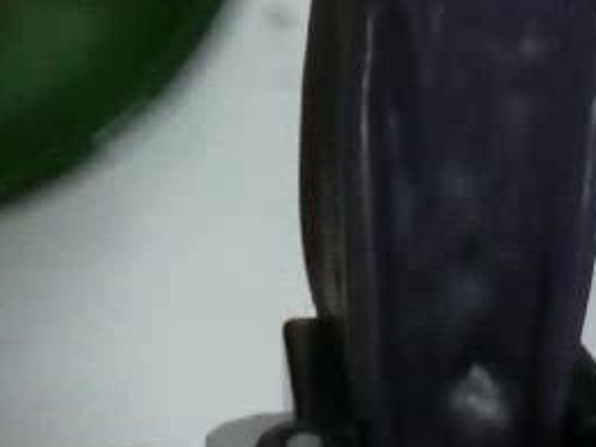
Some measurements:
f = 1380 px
Along the viewing direction, how far away is the eggplant at pixel (464, 143)? (in inches) Answer in a sentence.
=> I'd say 6.2 inches.
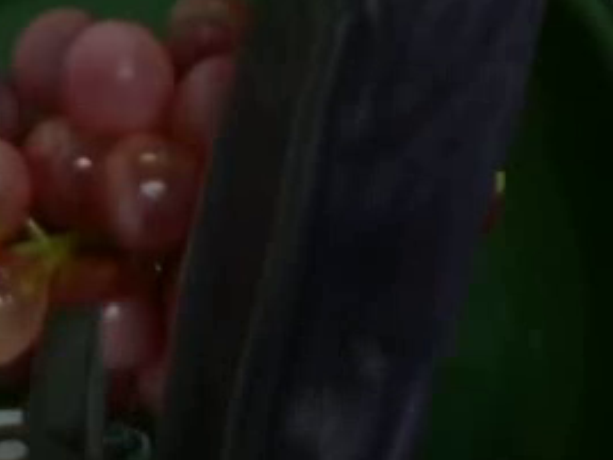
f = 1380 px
Along the viewing direction, how far away is the purple eggplant at pixel (360, 220)? (in inches) Answer in a sentence.
=> I'd say 7.8 inches.
